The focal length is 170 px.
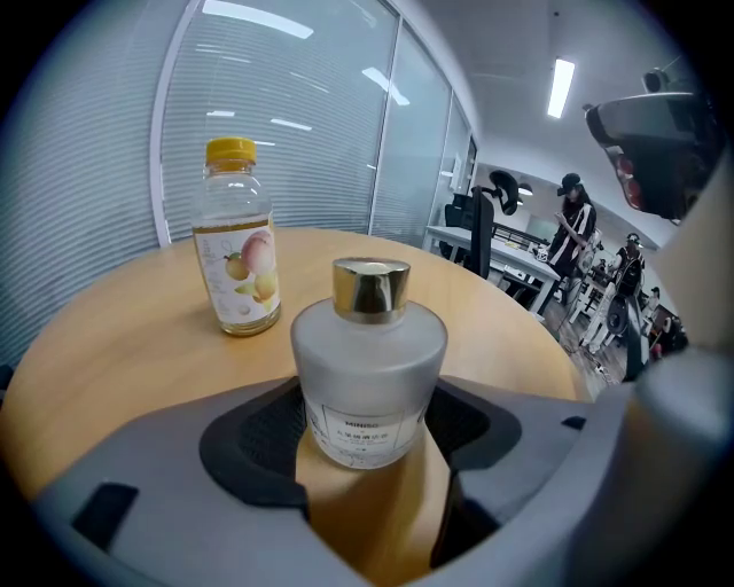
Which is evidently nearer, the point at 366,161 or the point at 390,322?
the point at 390,322

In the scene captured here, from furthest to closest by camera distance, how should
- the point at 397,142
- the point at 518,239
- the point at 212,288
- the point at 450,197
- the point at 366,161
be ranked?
the point at 518,239 > the point at 450,197 > the point at 397,142 > the point at 366,161 > the point at 212,288

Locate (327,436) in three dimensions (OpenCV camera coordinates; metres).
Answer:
(-0.018, 0.065, 0.065)

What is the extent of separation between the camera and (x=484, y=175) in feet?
9.25

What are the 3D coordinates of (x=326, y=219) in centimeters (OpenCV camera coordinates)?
(-22.1, -40.2, 87.4)

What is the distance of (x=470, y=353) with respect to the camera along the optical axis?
6.64 inches

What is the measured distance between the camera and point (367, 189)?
99.4 cm

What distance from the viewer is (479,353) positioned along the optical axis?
169mm

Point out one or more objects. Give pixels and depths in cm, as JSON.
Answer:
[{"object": "juice bottle", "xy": [235, 235], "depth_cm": 10.6}, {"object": "container", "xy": [367, 345], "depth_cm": 5.6}]

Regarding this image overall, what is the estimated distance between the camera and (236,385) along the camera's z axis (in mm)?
106

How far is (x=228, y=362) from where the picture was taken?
0.12 meters

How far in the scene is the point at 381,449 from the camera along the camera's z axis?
0.209 feet

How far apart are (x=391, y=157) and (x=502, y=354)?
1.31 metres

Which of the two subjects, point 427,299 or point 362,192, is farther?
point 362,192

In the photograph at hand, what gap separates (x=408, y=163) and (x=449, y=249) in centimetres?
137.1

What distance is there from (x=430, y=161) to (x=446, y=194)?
0.76m

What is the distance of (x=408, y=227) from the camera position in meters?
1.59

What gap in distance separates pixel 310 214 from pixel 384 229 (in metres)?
0.68
